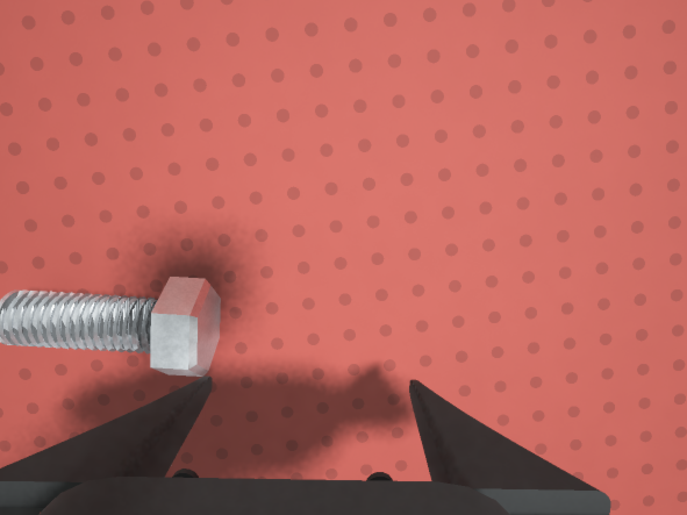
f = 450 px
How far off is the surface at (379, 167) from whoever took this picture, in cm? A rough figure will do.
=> 17 centimeters
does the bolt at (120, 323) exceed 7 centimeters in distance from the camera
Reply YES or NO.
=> YES
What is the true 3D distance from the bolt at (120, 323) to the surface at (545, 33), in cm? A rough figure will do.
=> 18 centimeters
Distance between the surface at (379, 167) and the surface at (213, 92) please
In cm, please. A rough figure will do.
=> 7 centimeters
